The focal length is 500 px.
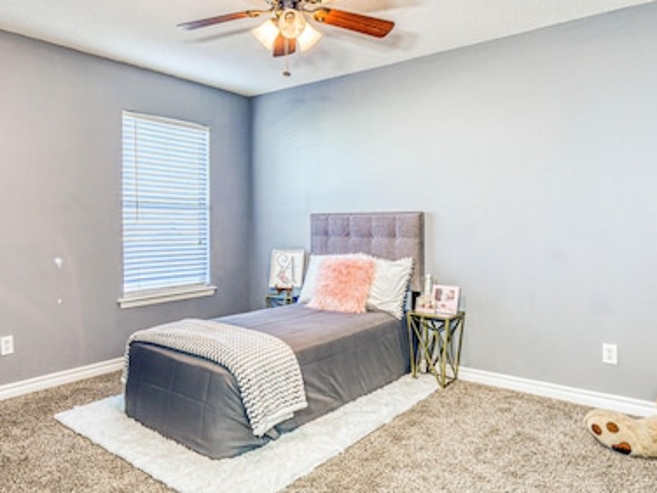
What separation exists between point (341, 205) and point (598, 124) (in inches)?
79.0

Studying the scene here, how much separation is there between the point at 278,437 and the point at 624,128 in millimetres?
2728

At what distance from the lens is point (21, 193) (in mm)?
3339

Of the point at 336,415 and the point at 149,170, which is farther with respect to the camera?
the point at 149,170

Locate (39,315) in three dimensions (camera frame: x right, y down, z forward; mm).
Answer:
(-2059, 490, 3464)

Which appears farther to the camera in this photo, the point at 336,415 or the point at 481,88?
the point at 481,88

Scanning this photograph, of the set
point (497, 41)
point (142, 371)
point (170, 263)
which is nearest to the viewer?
point (142, 371)

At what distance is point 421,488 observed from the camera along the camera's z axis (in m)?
2.27

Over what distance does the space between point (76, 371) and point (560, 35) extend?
13.5ft

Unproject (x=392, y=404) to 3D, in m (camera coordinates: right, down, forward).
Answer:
(0.39, 0.99, 3.23)

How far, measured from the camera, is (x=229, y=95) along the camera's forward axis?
4.87 metres

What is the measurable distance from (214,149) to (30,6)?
80.6 inches

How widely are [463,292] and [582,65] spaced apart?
1.70m

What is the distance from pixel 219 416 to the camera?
8.01 feet

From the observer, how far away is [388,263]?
12.8 feet

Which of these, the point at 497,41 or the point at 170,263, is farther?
the point at 170,263

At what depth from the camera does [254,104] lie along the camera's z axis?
5.06 m

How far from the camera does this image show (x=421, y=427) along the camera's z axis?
9.64ft

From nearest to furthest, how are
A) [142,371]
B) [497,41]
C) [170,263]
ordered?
[142,371] < [497,41] < [170,263]

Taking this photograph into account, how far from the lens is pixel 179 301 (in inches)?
175

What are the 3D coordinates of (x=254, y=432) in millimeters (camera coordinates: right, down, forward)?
(-370, 911, 2471)

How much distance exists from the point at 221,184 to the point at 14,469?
9.91 ft

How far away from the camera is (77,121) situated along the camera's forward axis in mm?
3648
